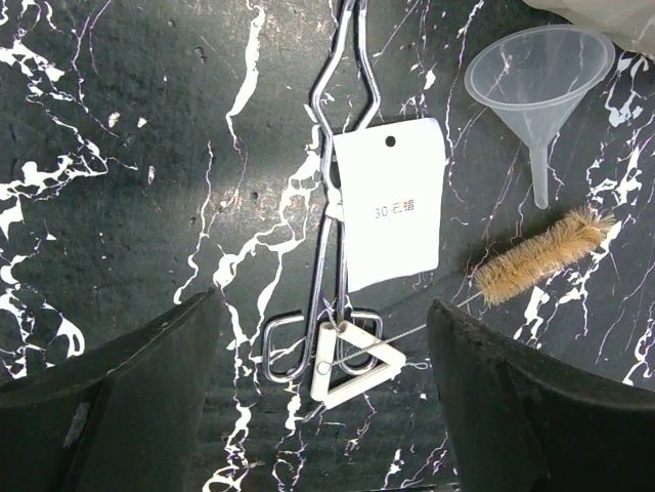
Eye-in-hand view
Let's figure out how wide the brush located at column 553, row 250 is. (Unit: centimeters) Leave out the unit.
2.5
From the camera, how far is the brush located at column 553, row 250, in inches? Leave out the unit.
10.9
